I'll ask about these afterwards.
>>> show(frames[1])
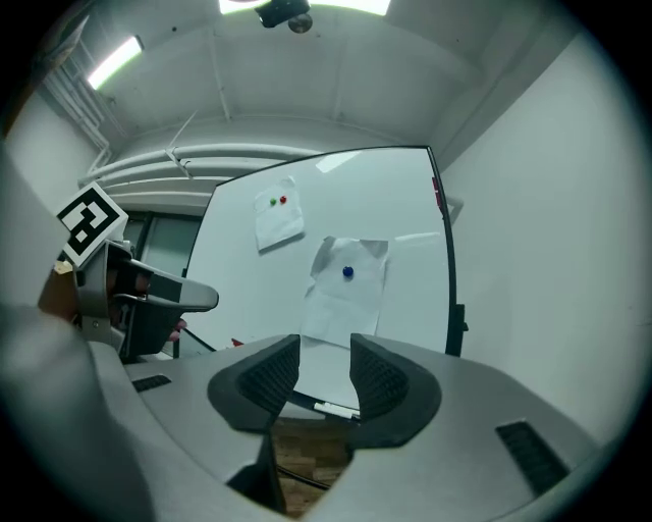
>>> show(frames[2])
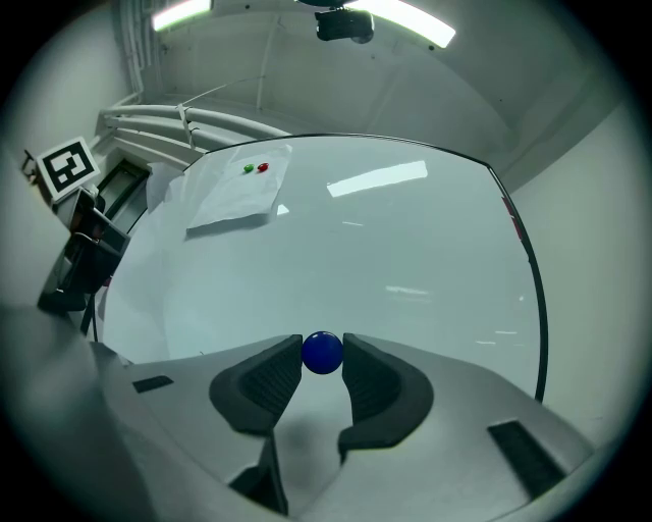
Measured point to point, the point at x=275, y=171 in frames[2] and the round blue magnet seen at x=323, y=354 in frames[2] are 35.3 cm apart.
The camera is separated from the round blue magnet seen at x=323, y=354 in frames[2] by 9.5 cm.
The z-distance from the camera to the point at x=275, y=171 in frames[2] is 30.9 cm.
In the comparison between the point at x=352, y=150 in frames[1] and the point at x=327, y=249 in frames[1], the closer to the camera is the point at x=327, y=249 in frames[1].
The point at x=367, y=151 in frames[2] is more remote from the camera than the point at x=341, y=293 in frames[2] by 17.0 cm.
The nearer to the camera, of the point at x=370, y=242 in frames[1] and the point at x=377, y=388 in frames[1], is the point at x=377, y=388 in frames[1].
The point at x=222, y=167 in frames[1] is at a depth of 106.9 cm.
